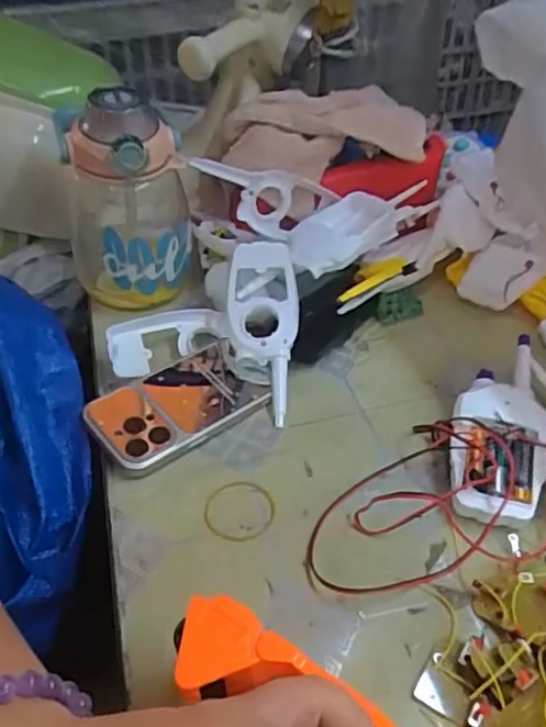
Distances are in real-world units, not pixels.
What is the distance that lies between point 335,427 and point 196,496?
0.394 feet

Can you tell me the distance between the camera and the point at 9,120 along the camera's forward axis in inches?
26.62

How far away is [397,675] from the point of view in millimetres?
340

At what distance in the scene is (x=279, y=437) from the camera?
483mm

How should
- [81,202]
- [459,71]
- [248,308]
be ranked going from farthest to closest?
[459,71] → [81,202] → [248,308]

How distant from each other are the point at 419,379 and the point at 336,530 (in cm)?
16.2

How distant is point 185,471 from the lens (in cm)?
45.4

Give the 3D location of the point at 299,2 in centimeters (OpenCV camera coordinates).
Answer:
(2.5, -35.0, 64.5)

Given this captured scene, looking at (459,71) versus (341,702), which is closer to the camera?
(341,702)

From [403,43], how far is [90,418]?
842mm

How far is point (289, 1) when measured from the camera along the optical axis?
2.135 feet

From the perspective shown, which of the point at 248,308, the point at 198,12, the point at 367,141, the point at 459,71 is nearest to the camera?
the point at 248,308

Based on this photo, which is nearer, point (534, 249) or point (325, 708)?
point (325, 708)

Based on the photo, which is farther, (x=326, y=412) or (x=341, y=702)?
(x=326, y=412)

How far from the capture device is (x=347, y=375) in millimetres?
532

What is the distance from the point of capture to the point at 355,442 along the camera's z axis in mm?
469

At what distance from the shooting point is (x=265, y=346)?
51.0cm

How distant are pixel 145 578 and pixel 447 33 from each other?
1.17 metres

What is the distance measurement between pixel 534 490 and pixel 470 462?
1.68 inches

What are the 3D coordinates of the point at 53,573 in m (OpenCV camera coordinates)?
(-0.145, 0.139, 0.413)

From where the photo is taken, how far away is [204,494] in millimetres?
438

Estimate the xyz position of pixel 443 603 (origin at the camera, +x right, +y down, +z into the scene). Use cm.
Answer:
(10.1, 14.2, 37.1)

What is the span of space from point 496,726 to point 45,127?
654 millimetres
